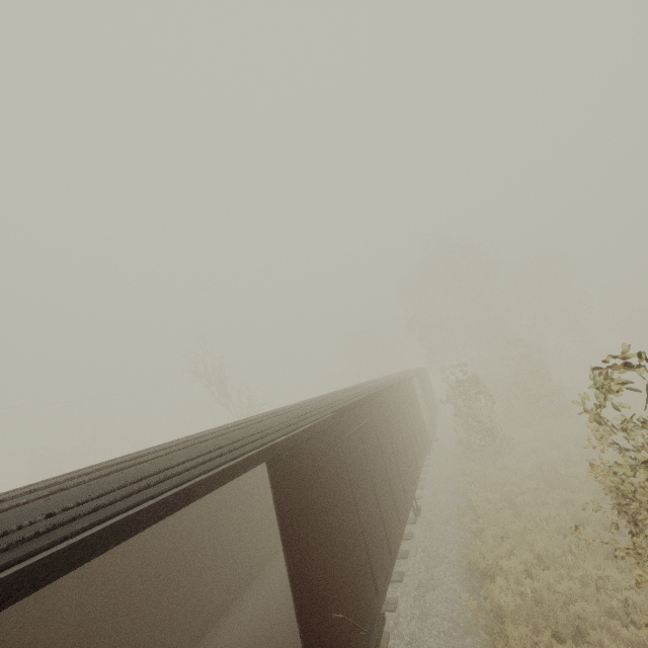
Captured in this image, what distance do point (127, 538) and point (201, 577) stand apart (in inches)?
227

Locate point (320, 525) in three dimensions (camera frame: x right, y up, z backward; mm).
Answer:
(-53, -3025, -4852)

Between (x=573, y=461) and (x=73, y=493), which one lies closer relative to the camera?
(x=73, y=493)

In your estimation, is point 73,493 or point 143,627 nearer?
point 73,493

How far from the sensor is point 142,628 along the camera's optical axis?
5.37 meters

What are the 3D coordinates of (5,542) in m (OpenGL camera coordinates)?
(-2.00, -1.37, -2.04)

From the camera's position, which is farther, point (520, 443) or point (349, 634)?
point (520, 443)

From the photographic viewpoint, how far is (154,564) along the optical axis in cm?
580

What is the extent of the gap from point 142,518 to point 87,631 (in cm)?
436

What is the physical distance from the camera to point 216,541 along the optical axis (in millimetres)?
7145

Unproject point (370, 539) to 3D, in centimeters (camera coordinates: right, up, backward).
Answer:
(92, -428, -644)

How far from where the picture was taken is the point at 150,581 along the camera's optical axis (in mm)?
5656

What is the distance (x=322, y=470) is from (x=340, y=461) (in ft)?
2.81

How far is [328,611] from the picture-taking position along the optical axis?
4.41 meters

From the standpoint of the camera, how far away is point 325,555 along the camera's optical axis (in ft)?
15.6

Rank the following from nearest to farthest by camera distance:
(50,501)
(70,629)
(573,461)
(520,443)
(50,501)
(70,629)
(573,461)
(520,443)

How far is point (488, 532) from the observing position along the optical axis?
34.0 feet

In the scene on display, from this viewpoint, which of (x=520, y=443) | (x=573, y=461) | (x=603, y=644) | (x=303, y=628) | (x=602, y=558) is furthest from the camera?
(x=520, y=443)

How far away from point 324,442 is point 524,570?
7665mm

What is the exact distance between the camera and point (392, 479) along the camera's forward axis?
9016 mm

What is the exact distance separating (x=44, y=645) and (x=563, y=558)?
10.3 meters
